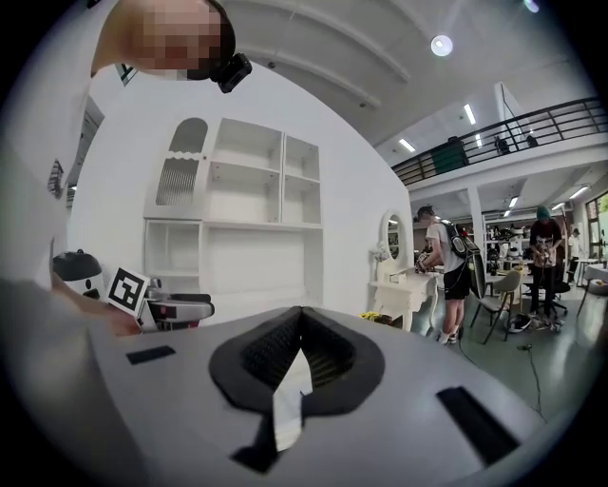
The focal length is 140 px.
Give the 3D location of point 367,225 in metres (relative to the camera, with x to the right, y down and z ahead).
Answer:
(0.682, -0.148, 1.467)

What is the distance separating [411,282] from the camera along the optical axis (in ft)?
4.092

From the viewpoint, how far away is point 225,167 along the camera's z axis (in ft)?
2.313

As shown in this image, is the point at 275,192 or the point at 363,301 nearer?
the point at 275,192

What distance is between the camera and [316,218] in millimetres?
969

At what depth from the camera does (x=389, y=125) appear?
359.5cm

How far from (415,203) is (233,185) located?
4.585 m

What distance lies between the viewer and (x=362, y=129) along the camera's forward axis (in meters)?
4.260

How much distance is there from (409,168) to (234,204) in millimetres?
4748

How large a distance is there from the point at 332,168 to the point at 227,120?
0.965 metres

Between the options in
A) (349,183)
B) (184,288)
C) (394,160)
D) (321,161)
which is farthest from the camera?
(394,160)

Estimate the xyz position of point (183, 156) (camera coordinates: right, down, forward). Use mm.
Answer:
(-604, -419, 537)

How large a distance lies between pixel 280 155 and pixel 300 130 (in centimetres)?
61.3

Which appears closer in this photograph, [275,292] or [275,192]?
[275,192]

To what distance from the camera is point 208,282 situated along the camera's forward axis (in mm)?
795

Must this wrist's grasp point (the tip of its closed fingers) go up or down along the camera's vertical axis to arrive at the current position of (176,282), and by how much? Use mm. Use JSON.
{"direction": "down", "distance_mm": 218}

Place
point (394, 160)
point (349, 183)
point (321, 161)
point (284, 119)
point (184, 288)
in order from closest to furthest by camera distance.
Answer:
point (184, 288), point (321, 161), point (284, 119), point (349, 183), point (394, 160)

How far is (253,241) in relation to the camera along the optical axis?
0.964m

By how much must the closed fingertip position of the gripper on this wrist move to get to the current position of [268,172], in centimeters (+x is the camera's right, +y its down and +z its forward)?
(-20.6, -45.6, 69.9)

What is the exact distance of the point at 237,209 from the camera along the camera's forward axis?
0.904 meters

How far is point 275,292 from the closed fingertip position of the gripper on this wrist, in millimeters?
961

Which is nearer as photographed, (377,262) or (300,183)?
(300,183)

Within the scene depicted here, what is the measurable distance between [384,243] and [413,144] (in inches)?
234.18

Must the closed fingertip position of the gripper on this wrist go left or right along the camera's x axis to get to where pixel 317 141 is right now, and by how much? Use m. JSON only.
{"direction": "right", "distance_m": 0.143}

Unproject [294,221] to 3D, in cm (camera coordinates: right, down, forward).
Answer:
(-6.8, -14.4, 110.6)

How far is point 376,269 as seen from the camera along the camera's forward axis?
1463 millimetres

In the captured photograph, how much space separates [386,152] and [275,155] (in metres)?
6.659
